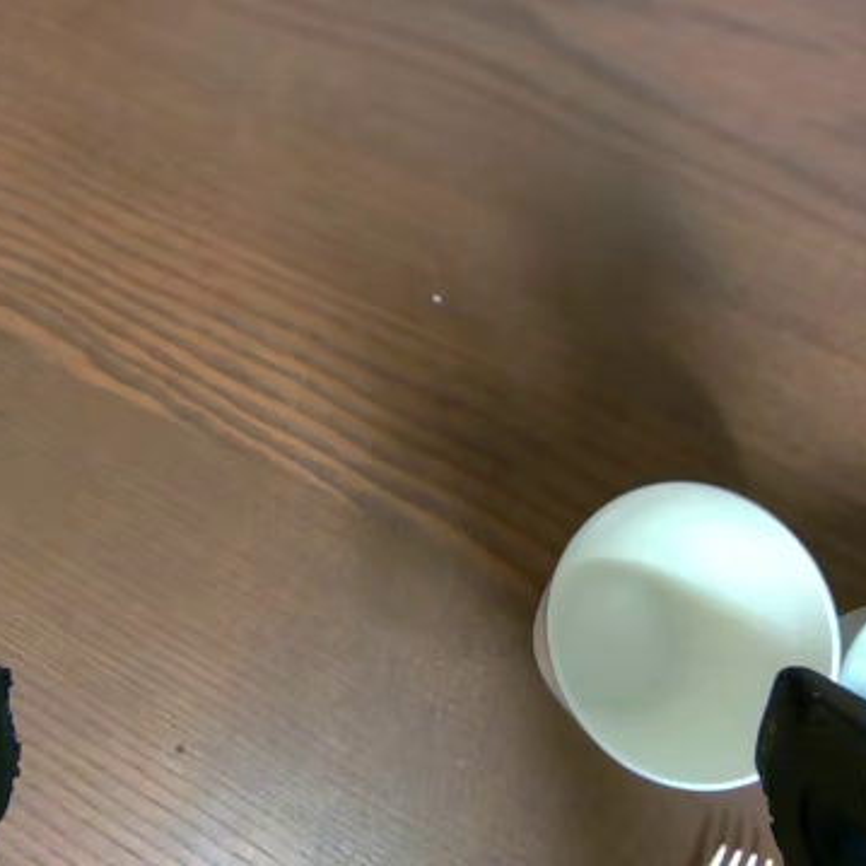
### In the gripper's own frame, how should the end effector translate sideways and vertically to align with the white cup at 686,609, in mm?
It's 112 mm to the right and 109 mm down in the gripper's frame.

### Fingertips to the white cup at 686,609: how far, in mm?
Close to 221 mm.

